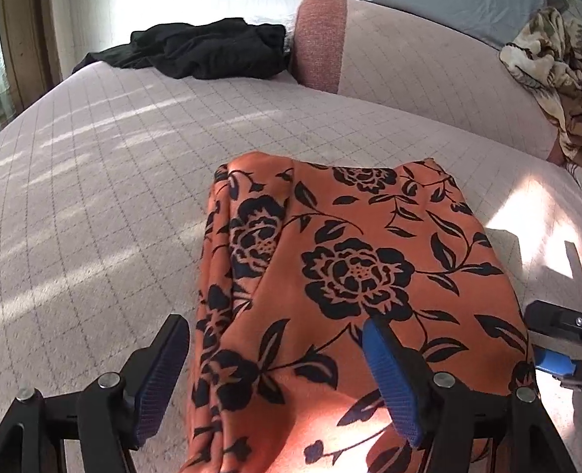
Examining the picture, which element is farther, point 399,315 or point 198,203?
point 198,203

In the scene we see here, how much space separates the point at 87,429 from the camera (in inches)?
1.90

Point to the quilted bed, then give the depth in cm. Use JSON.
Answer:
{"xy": [76, 216], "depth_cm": 23.7}

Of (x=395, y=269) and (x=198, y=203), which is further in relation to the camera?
(x=198, y=203)

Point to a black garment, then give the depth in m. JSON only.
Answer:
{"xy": [200, 52], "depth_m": 0.450}

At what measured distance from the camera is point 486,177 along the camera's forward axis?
1.389 ft

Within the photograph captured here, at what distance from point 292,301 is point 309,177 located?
0.414ft

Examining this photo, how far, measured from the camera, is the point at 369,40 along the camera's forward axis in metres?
0.514

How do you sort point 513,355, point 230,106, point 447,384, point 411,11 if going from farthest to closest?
point 411,11 > point 230,106 > point 513,355 > point 447,384

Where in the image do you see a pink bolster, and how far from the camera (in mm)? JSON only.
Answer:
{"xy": [320, 42], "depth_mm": 529}

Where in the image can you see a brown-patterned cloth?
(574, 67)

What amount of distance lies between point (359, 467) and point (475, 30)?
0.883 meters

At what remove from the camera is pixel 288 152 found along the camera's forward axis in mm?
363

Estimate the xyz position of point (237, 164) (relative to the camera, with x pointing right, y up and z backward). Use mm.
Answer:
(-43, 58, -236)

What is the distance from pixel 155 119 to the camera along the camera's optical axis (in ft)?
1.245

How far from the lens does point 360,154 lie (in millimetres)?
388

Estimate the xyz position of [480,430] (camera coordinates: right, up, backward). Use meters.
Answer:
(0.052, -0.052, -0.058)

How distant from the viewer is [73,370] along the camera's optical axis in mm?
147

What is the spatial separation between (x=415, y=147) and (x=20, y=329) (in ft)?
1.748

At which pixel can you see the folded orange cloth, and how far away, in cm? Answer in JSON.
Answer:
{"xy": [355, 286], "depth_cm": 18.7}

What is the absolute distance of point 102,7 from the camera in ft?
2.122

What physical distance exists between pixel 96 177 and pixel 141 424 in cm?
30.4
